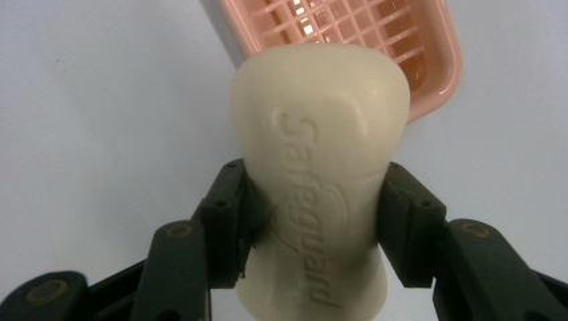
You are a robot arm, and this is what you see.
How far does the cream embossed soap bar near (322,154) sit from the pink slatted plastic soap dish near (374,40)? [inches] Estimated: 4.1in.
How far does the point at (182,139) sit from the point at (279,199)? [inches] Estimated: 3.8in.
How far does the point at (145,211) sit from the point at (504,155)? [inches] Estimated: 8.7in.
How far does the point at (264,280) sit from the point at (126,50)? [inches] Estimated: 5.1in.
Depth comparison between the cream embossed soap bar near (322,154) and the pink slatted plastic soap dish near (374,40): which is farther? My answer is the pink slatted plastic soap dish.
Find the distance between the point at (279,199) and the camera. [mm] About 82mm from the camera.
